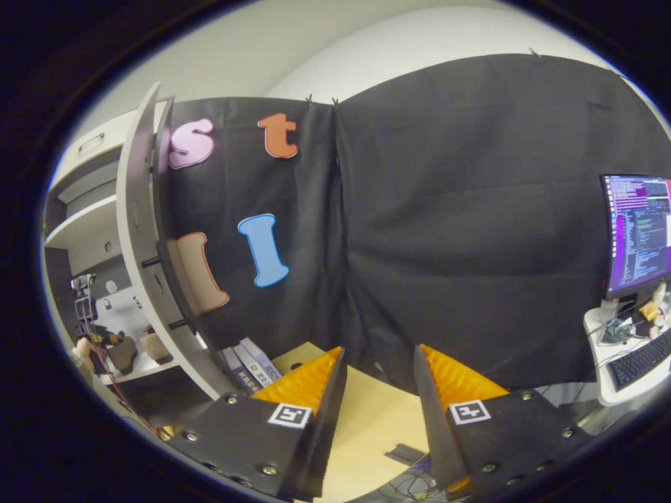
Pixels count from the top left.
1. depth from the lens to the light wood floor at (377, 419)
46.9 cm
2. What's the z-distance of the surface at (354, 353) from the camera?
121.9 cm
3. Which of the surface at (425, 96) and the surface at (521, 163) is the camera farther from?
the surface at (425, 96)
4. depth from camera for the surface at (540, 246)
46.2 cm
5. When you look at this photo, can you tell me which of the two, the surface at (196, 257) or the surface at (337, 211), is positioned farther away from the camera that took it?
the surface at (337, 211)
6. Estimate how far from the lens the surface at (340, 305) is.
114.8 cm
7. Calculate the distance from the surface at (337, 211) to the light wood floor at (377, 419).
98.7 cm
